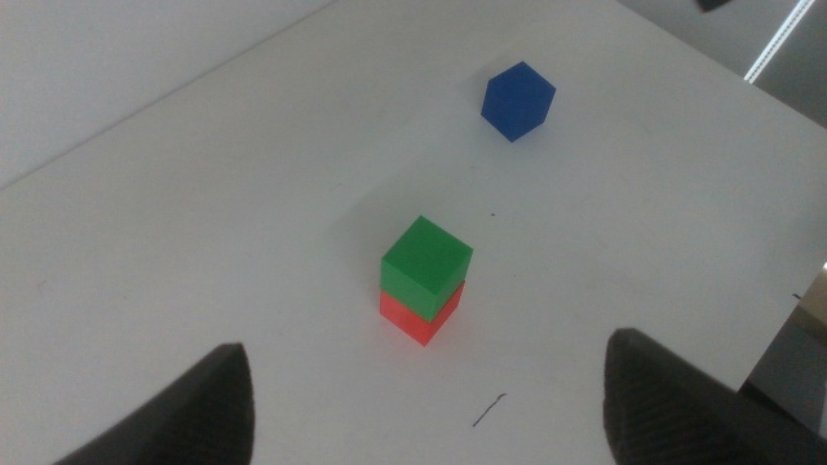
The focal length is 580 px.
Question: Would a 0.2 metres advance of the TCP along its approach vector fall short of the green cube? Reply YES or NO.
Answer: YES.

